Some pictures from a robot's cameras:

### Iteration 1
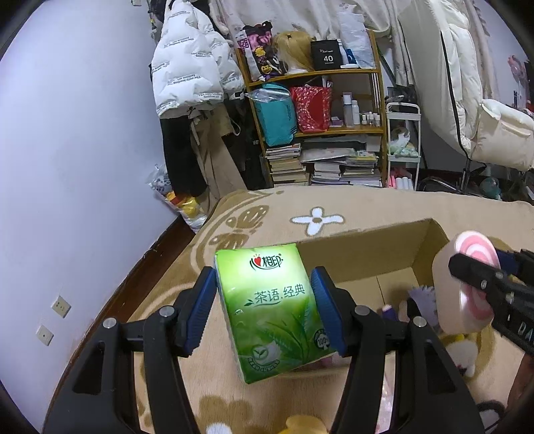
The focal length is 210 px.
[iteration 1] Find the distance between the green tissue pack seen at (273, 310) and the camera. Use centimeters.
I'd estimate 9.2 cm.

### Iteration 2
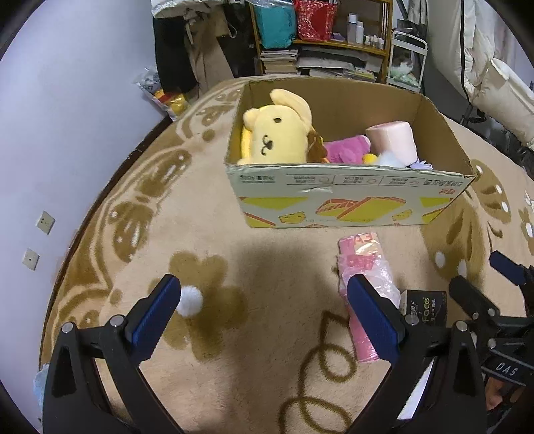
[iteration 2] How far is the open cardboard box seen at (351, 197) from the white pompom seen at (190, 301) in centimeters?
Roughly 19.1 cm in a straight line.
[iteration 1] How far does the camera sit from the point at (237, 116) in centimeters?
Roughly 111.2 cm.
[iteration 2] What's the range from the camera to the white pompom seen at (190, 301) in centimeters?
The depth is 19.7 cm.
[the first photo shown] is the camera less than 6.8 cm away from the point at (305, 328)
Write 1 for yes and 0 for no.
0
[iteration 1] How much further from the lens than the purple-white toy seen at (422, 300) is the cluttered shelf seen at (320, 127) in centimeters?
78.1 cm more distance.
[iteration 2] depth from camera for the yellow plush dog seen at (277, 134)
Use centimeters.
I'd estimate 16.6 cm.
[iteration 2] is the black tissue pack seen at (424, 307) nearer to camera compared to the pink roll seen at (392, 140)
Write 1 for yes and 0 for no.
1
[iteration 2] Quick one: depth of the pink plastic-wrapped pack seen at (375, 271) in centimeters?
I'd estimate 17.6 cm.
